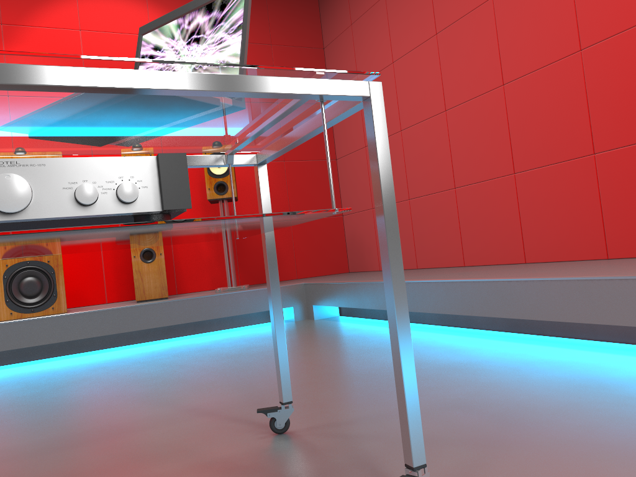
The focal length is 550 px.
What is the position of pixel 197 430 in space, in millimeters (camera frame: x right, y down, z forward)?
(-312, 498, 1430)

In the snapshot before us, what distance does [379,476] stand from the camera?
1006mm

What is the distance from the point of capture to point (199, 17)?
1.13 meters

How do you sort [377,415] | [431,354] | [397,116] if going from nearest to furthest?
[377,415], [431,354], [397,116]

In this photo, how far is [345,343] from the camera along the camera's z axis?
8.37ft

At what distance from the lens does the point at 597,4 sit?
99.5 inches

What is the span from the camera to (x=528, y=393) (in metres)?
1.43

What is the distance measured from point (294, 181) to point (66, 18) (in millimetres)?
2082

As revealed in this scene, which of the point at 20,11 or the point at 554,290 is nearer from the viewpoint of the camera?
the point at 554,290

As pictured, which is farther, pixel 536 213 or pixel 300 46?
pixel 300 46

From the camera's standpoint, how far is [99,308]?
332 centimetres

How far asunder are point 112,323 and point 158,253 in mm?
578

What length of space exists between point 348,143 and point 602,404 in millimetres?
3603

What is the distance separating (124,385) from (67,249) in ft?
4.24

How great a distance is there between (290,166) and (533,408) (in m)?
3.59

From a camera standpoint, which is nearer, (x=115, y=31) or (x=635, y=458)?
(x=635, y=458)

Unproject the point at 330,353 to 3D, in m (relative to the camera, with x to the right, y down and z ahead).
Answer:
(0.05, 0.49, 2.35)

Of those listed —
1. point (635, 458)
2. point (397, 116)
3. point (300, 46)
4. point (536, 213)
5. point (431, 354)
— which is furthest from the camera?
point (300, 46)

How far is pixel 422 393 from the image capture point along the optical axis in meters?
1.54

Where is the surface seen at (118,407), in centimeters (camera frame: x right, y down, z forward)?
(-65, 55, 178)

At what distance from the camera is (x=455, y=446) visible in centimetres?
111

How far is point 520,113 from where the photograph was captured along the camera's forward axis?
9.76 ft

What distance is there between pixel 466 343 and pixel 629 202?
1.02 meters
